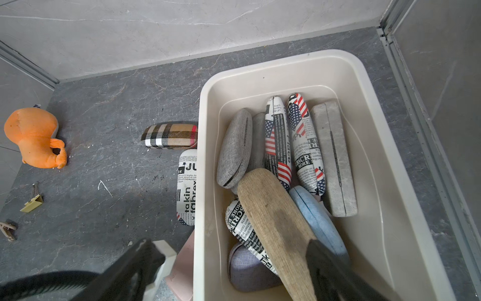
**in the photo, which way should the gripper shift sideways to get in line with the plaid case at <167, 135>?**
Left.

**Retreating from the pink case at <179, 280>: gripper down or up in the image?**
Up.

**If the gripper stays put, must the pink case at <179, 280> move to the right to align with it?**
Yes.

